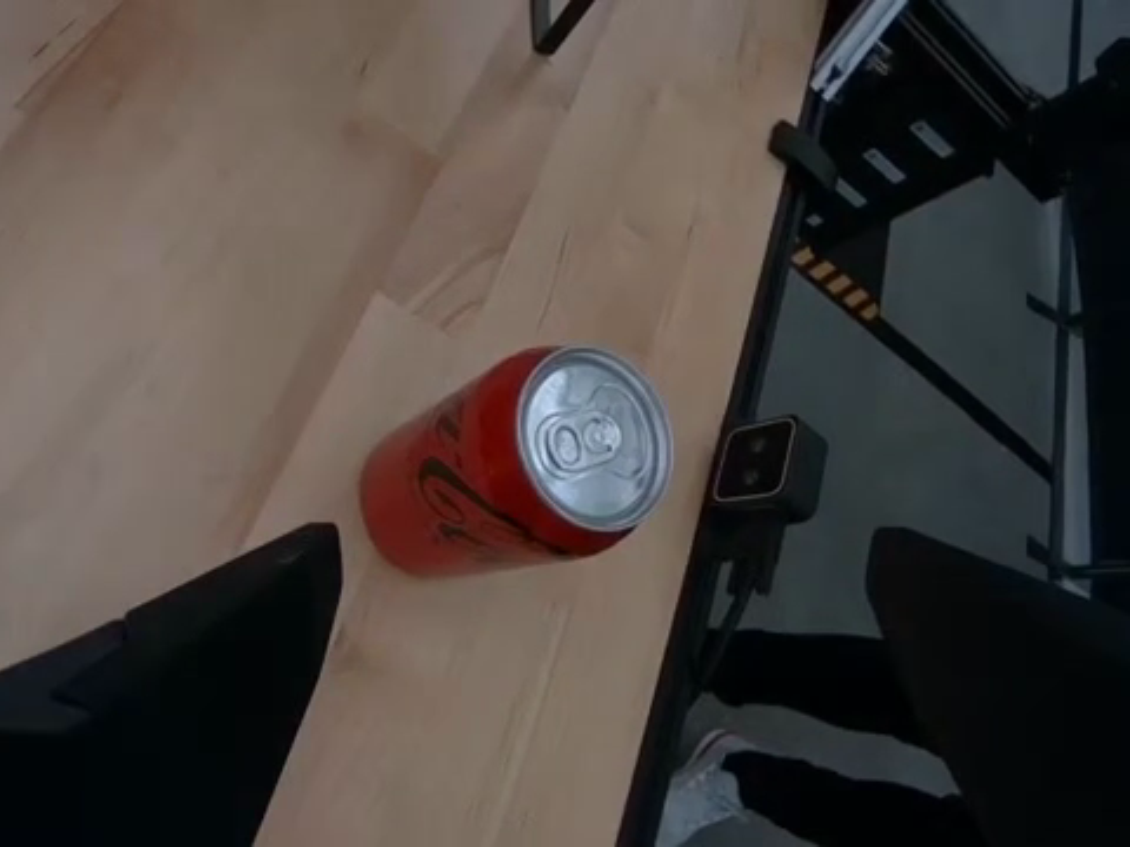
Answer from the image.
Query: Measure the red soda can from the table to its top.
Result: Roughly 12.4 centimetres
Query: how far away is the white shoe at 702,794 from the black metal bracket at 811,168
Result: Roughly 107.2 centimetres
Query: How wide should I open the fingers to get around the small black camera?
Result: Roughly 4.8 centimetres
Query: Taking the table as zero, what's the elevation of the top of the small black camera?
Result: Roughly 5.4 centimetres
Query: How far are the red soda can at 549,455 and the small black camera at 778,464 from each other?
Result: Roughly 19.0 centimetres
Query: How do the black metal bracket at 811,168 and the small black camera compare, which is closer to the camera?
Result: The small black camera
